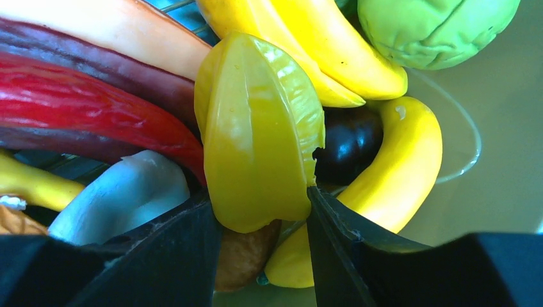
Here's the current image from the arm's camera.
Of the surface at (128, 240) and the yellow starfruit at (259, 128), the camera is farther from the yellow starfruit at (259, 128).
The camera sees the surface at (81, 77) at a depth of 10.2cm.
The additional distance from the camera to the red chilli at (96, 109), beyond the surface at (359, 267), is 4.1cm.
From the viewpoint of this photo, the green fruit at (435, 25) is 11.0cm away.
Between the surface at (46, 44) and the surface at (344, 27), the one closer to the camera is the surface at (46, 44).
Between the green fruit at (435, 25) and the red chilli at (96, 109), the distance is 13.6cm.
